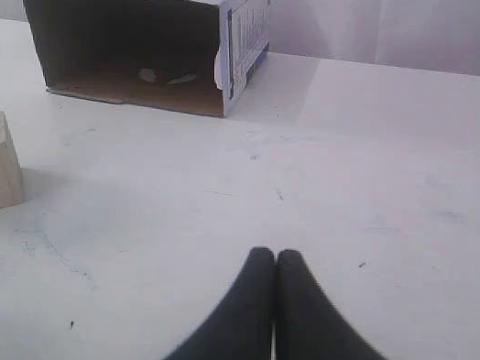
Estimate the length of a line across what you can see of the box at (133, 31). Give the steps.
Real size ≈ 30.8 cm
Edge pixels: (30, 25), (267, 41)
Apparent size = √((267 − 30)² + (41 − 25)²) = 238 px
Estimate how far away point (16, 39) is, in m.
0.72
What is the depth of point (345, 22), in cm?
76.0
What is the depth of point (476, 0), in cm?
70.3
